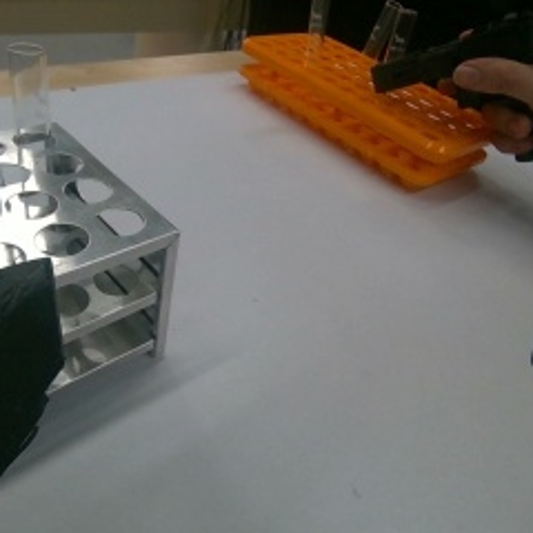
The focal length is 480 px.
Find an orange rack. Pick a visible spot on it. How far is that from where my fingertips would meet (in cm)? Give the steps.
Where the fingertips would meet: pixel (290, 293), depth ≈ 11.2 cm
Orange rack: pixel (405, 127), depth ≈ 39.0 cm
Ahead = object depth - fingertip depth = 39.0 - 11.2 = 27.8 cm
Right of the fingertips ≈ 12.0 cm
Down from the fingertips ≈ -11.9 cm
Total distance = √(ahead² + right² + down²) = √(27.8² + 12.0² + (-11.9)²) = 32.5 cm
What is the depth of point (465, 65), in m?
0.36
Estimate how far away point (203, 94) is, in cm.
47.8
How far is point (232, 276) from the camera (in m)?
0.28
